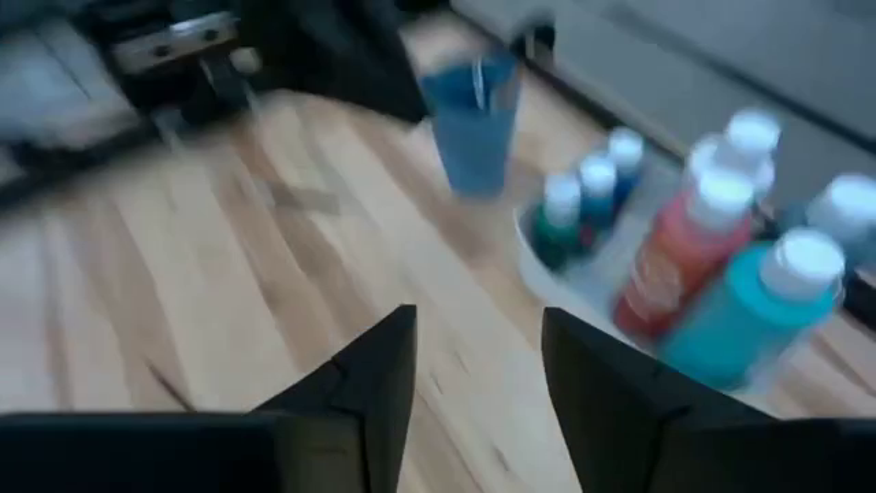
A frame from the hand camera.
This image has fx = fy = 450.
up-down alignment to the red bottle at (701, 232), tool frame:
down 2.3 centimetres
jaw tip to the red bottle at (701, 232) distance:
19.9 centimetres
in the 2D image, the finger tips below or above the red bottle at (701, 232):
below
